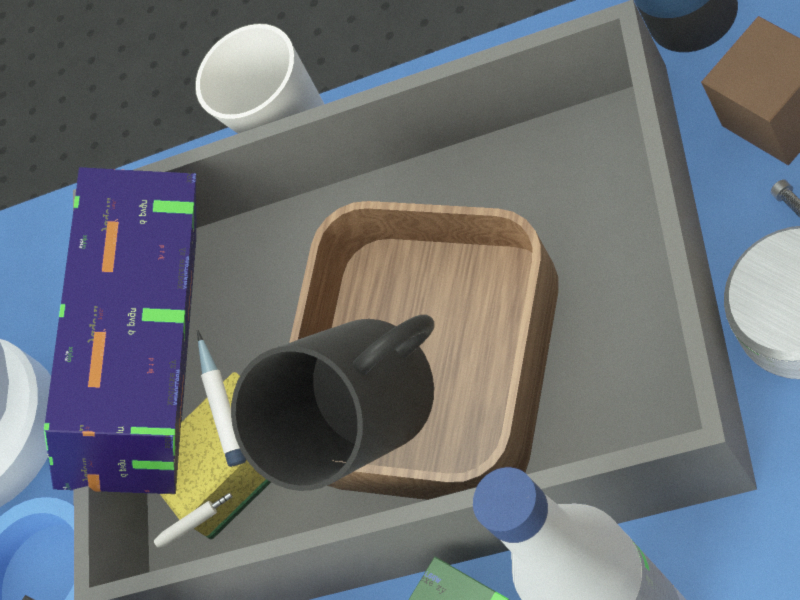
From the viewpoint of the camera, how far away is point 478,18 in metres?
2.022

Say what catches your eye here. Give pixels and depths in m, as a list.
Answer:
- plug (189, 522): 1.058 m
- bin (467, 339): 1.059 m

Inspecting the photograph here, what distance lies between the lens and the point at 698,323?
946mm

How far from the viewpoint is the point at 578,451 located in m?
1.022

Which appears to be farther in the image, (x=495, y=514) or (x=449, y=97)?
(x=449, y=97)

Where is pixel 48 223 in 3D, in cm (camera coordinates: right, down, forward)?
(-26.0, -5.7, 127.9)

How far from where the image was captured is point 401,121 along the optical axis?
3.701 feet

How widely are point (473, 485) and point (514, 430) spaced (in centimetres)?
3.9

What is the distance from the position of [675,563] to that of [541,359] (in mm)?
145

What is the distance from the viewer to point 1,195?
2.210 meters

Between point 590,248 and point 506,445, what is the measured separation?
0.542ft

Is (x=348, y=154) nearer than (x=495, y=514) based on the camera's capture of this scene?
No

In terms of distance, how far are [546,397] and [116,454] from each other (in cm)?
26.1

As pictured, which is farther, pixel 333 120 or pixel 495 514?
pixel 333 120

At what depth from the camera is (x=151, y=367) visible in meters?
1.043

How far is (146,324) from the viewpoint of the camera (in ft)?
3.481

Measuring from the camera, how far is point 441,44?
6.650ft

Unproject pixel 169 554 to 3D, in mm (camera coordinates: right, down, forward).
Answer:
(-148, 163, 1106)
